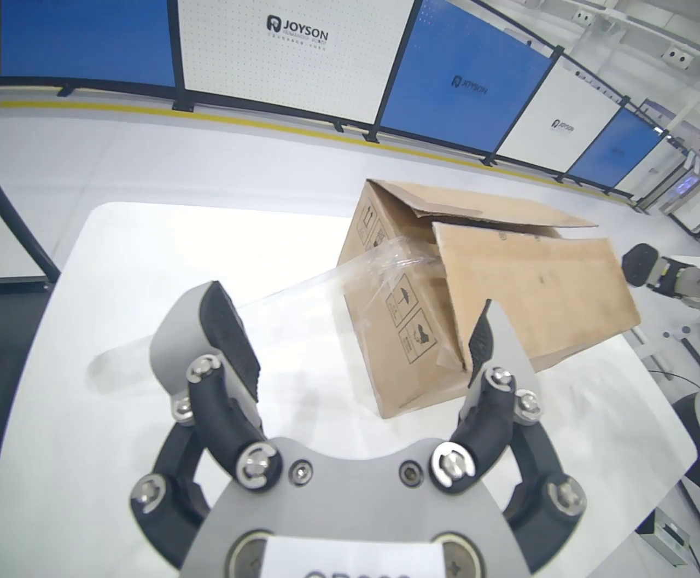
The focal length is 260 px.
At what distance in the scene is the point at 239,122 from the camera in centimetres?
190.9

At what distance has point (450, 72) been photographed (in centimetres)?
208.9

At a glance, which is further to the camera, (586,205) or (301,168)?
(586,205)

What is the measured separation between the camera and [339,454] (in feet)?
0.903

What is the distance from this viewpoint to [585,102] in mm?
2553

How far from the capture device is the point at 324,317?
370 mm

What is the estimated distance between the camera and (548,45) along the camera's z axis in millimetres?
2055

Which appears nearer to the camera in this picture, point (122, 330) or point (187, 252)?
point (122, 330)

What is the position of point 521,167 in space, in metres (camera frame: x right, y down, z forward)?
(2.114, -1.559, 3.268)

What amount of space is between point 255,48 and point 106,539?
2.400m

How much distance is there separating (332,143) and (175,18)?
122.9 centimetres

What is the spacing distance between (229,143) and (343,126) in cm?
104.4

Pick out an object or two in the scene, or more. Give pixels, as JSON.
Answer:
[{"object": "trailing clear tape", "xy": [306, 285]}]

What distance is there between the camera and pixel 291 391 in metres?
0.299

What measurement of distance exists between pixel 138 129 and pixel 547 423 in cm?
231.9

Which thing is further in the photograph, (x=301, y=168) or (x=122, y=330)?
(x=301, y=168)

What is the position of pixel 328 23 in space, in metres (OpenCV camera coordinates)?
(-0.198, -1.788, 1.655)

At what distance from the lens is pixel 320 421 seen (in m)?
0.289
